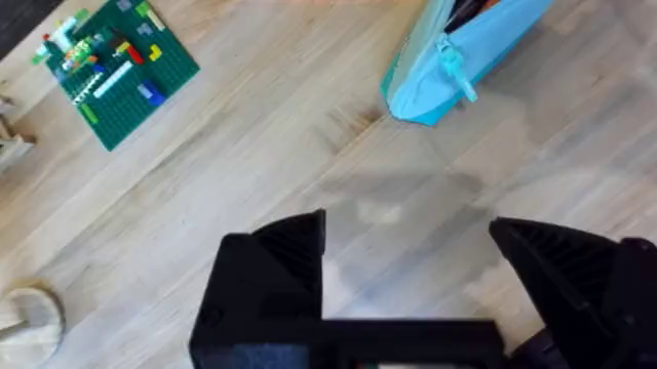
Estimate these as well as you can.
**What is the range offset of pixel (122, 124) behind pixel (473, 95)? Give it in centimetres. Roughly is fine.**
13 cm

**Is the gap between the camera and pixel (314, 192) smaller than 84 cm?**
yep

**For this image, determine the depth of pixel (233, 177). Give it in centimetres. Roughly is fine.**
46 cm

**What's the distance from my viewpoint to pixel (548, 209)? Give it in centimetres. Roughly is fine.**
40 cm

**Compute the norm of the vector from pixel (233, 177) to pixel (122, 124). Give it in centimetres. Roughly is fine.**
17 cm

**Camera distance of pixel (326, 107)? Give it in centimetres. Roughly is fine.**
44 cm

